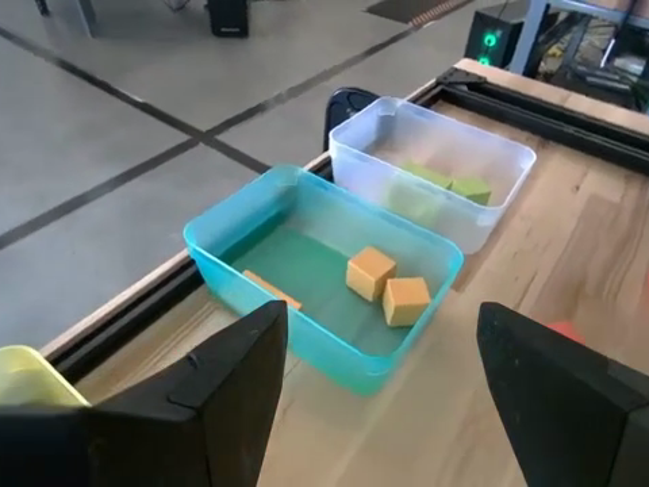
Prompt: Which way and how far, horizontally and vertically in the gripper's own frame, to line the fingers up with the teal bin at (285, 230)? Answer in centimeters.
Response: The gripper should go 7.4 centimeters left and 7.6 centimeters down.

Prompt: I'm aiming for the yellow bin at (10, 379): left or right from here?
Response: Hmm, left.

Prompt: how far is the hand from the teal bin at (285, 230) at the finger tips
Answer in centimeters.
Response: 32.9 centimeters away.

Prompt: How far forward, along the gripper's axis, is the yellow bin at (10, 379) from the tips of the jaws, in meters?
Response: Something like 0.118 meters.

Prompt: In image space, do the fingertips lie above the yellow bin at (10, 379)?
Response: Yes.

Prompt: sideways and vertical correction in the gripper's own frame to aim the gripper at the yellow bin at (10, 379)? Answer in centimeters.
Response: Go 21.3 centimeters left and 10.7 centimeters down.

